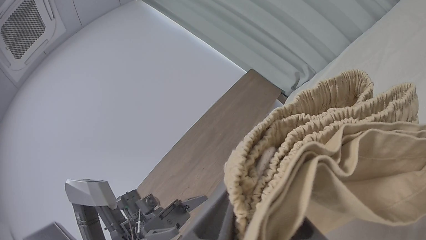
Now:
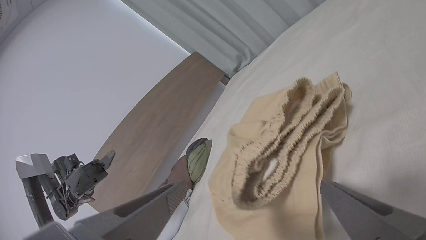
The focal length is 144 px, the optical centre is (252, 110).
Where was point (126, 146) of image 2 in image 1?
[185, 163]
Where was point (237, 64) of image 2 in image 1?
[295, 81]
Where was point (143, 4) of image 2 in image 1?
[197, 24]
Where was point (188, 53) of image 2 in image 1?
[244, 71]
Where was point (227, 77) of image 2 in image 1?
[284, 95]
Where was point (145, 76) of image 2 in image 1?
[204, 94]
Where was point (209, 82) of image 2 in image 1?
[267, 100]
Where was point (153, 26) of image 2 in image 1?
[208, 44]
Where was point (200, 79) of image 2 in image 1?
[258, 97]
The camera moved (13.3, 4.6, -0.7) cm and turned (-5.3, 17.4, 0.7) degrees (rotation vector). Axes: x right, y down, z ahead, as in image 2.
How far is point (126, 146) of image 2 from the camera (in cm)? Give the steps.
Match in image 1: (185, 163)
Lens distortion: too large to triangulate
Depth ≈ 73.9 cm
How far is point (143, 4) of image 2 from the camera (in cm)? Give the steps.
Match in image 1: (197, 24)
Lens distortion: too large to triangulate
Depth ≈ 99.2 cm
